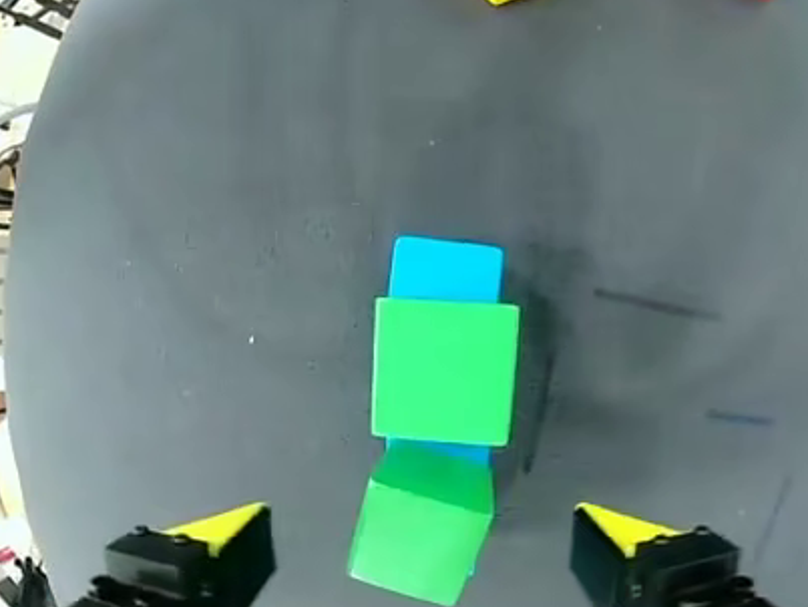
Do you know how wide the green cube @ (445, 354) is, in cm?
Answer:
2.8
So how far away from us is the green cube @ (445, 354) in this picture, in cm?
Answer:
8.6
